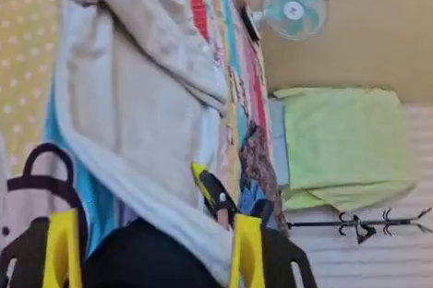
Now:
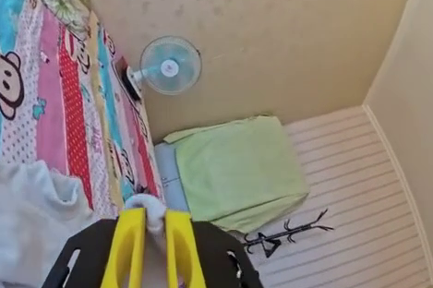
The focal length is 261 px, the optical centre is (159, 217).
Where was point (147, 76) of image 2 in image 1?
[268, 16]
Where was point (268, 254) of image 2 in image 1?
[360, 240]
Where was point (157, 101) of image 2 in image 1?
[275, 46]
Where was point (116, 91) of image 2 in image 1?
[236, 24]
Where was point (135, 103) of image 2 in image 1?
[253, 43]
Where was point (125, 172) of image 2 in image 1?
[241, 101]
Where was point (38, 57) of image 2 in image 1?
out of view
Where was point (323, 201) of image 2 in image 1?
[427, 199]
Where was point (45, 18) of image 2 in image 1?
out of view
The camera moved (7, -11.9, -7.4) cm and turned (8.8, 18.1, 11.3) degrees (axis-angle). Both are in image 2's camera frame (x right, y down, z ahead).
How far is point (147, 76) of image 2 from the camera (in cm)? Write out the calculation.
Match in image 1: (268, 16)
Lens distortion: too large to triangulate
Depth by eye ≈ 146.0 cm
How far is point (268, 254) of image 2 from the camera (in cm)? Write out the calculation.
Match in image 1: (360, 240)
Lens distortion: too large to triangulate
Depth by eye ≈ 224.4 cm
